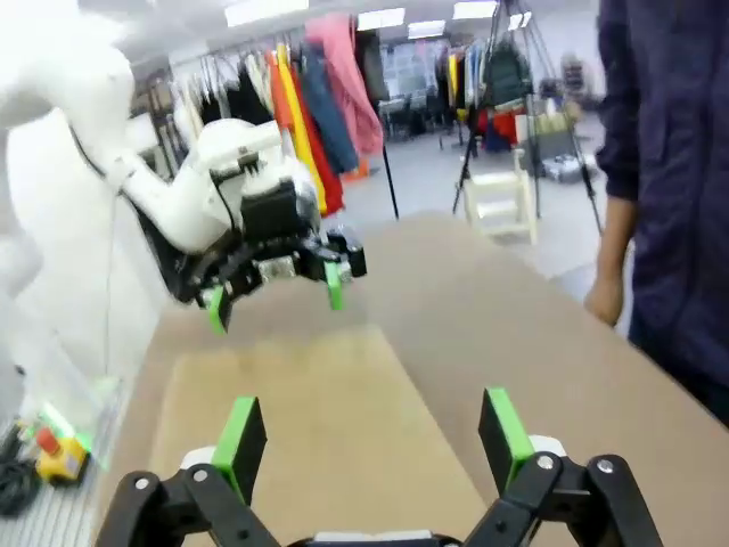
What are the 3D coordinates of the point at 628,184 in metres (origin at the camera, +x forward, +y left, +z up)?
(0.448, -0.340, 0.126)

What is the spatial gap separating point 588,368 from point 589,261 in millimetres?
2099

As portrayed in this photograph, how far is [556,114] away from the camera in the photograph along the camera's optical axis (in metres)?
3.38

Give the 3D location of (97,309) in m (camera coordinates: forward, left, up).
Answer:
(1.359, 1.030, -0.108)

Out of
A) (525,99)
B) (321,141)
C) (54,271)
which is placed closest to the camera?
(54,271)

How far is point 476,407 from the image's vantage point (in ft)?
1.20

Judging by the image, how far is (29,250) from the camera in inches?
23.11

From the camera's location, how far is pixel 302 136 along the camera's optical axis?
1597mm

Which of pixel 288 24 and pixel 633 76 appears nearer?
pixel 633 76

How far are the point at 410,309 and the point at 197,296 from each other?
0.29m

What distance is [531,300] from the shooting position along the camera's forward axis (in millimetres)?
492

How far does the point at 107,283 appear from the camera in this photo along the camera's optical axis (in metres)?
1.43

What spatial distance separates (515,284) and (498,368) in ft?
0.57

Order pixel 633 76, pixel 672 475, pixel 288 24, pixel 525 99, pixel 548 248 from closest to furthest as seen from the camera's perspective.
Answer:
1. pixel 672 475
2. pixel 633 76
3. pixel 548 248
4. pixel 525 99
5. pixel 288 24

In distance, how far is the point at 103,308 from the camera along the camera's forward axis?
1390 mm

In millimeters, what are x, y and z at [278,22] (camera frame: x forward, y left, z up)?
(4844, 1193, 3575)

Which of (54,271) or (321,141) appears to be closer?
(54,271)

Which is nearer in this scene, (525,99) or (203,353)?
(203,353)

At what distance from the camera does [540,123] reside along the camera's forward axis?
342.7 centimetres

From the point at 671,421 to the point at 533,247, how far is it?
234.0 cm

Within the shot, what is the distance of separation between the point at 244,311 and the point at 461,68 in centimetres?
439.7

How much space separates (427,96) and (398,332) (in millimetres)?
6244

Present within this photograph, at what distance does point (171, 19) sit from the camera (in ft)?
11.44
